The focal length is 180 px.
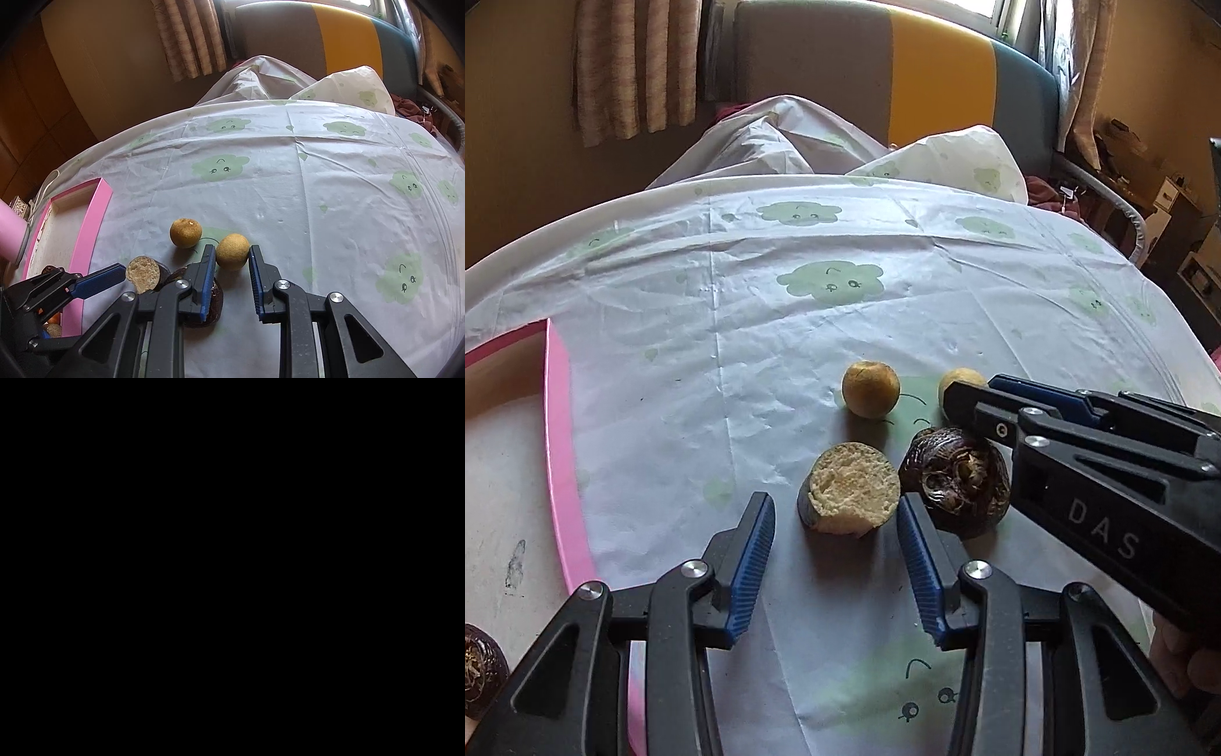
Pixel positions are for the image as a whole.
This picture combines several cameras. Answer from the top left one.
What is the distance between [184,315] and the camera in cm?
6.3

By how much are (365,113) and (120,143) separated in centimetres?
48.1

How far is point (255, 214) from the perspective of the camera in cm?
15.8

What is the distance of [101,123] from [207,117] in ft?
4.98

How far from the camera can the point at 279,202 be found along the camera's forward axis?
0.16 m

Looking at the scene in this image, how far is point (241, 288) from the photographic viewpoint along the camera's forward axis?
0.12 metres

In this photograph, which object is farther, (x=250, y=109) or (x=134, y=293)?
(x=250, y=109)

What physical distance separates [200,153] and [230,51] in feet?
2.93

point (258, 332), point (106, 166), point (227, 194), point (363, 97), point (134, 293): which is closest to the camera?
point (134, 293)

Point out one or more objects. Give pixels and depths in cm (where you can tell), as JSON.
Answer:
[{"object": "cut fruit", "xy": [145, 274], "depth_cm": 11.9}, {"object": "pink cylinder", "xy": [10, 233]}]

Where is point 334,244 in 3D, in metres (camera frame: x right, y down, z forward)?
(0.084, 0.033, 0.126)

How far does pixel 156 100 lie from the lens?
3.297ft

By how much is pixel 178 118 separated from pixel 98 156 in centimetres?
19.8

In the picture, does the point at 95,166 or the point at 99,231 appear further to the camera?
the point at 95,166

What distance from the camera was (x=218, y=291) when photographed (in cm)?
10.5

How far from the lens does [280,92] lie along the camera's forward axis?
0.51 m

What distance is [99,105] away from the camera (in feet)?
3.30

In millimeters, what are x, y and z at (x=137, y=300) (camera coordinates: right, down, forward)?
(-42, 43, 63)
